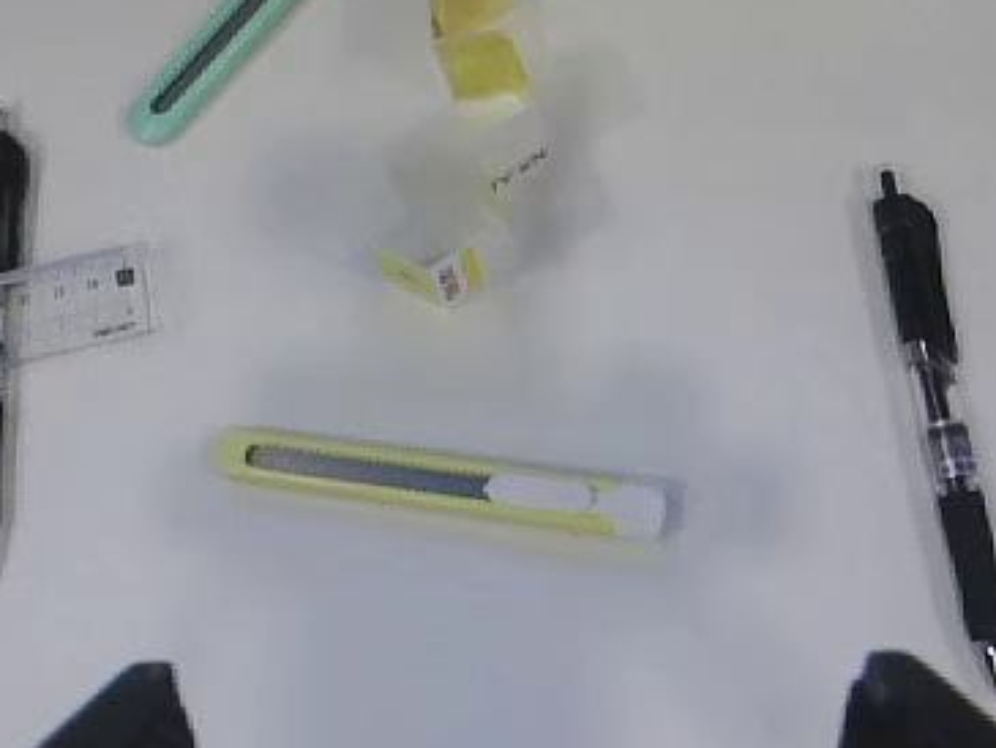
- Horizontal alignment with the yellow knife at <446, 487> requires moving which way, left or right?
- Left
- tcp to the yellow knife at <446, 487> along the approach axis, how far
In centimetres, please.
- 22.8 cm
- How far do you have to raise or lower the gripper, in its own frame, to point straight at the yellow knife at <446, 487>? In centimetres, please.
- 9.7 cm down
